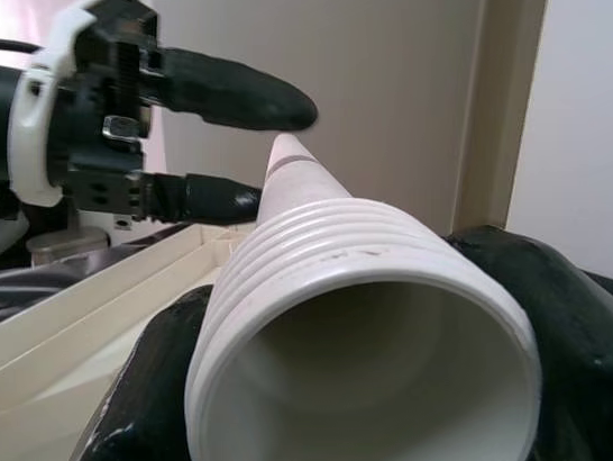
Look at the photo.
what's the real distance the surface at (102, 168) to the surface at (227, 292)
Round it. 13 cm
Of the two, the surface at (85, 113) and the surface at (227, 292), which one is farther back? The surface at (85, 113)
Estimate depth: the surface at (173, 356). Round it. 6 cm
